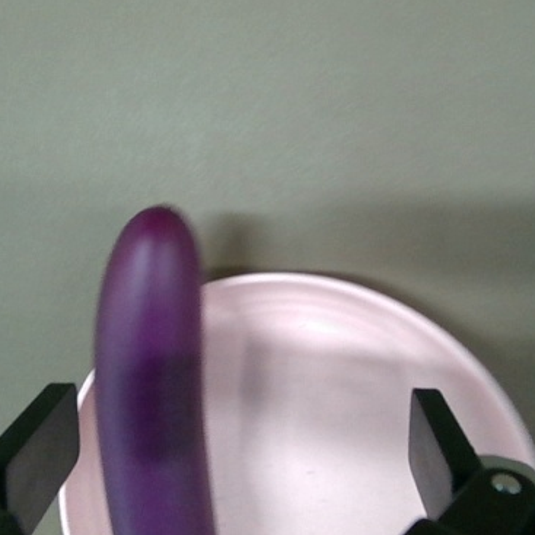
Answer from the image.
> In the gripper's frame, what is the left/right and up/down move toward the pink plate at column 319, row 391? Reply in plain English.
Move 2.7 cm right and 2.3 cm down.
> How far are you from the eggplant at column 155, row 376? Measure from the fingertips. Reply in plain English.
The gap is 4.0 cm.
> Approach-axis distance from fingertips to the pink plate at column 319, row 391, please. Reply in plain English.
7.5 cm along the approach axis.
